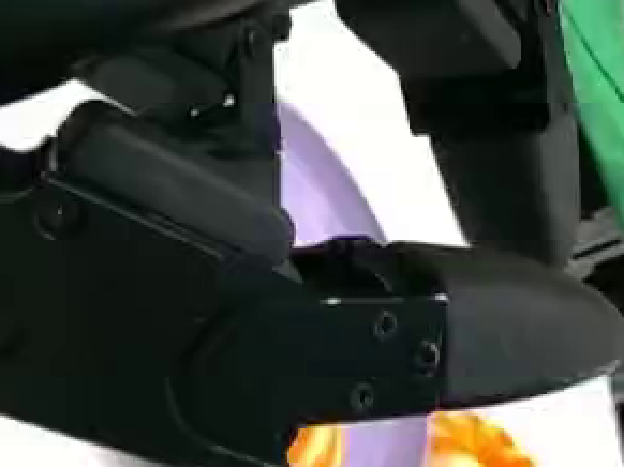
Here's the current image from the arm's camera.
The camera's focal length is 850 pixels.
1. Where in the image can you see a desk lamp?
Not in frame.
2. How far off is the purple plate from whoever took this picture (centimeters)? Leave out the unit.
38.6
3. What's the straight distance from the spot at pixel (402, 226) over to the spot at pixel (507, 423) (centimeters)? Leave out the unit.
15.5
